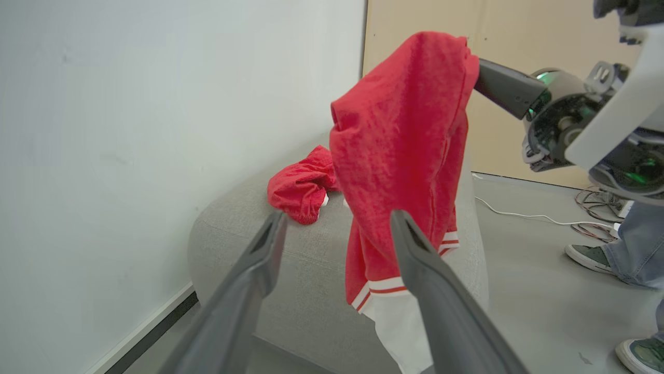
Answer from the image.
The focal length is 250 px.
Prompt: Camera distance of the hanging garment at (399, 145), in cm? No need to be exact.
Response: 18 cm

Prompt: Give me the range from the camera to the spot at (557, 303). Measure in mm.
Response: 718 mm

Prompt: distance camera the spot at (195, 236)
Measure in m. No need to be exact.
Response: 0.49 m

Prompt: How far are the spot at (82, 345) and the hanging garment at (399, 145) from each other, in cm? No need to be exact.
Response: 66 cm

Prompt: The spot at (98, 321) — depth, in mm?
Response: 466 mm

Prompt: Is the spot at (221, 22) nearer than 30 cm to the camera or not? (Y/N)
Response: N

